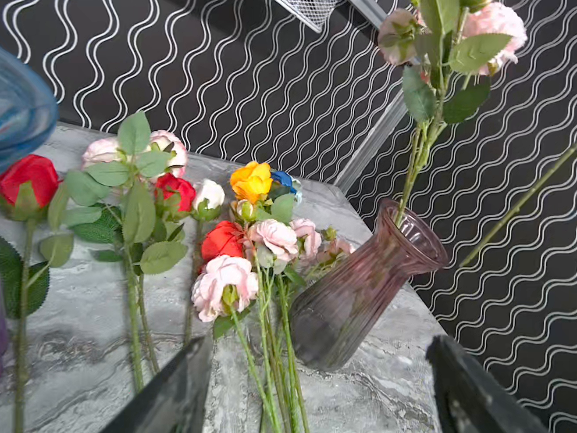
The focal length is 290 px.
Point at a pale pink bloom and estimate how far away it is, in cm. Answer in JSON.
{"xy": [308, 232], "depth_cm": 51.4}
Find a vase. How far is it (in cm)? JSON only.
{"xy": [334, 313], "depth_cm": 35.7}
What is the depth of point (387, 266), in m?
0.32
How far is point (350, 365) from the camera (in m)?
0.43
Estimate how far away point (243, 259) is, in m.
0.40
